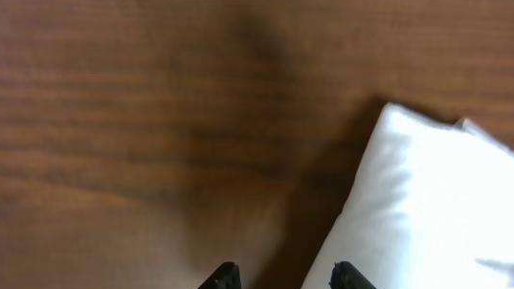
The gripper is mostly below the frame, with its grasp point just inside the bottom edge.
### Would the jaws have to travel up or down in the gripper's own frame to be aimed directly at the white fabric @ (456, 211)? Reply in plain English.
For pointing at the white fabric @ (456, 211), the required vertical shift in gripper coordinates is down.

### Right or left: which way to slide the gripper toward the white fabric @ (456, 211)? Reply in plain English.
For alignment with the white fabric, the direction of travel is right.

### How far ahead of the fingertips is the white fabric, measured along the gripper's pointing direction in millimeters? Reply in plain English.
The forward offset of the white fabric from the gripper's fingertips along the approach axis is 72 mm.

